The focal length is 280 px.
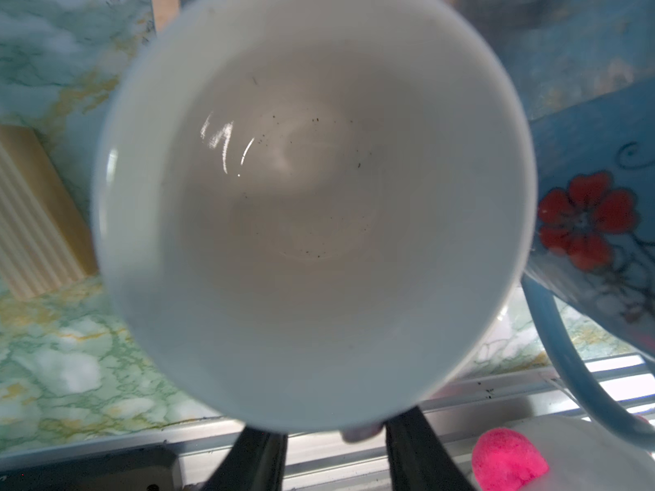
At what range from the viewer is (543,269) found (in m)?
0.096

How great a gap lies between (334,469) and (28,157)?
225 mm

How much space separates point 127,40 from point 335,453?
236 millimetres

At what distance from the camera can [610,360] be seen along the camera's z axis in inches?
8.23

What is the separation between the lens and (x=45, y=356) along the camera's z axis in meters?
0.141

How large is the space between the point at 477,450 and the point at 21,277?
0.230m

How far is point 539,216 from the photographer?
3.59 inches

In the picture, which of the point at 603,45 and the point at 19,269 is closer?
the point at 19,269

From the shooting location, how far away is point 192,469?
17.3 cm

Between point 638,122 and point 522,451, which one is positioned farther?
point 522,451

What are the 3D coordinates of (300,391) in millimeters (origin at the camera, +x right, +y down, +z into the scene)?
(-6, 33, 70)

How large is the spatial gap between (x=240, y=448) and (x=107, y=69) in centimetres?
13.9

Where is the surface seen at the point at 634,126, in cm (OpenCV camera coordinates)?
(8.0, -2.9, 6.7)

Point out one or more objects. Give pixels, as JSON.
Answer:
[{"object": "pale lavender mug", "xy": [308, 213]}]

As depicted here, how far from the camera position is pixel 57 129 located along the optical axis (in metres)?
0.115

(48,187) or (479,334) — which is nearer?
(479,334)

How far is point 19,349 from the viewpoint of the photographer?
0.452 feet

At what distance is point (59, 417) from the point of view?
15.1 cm
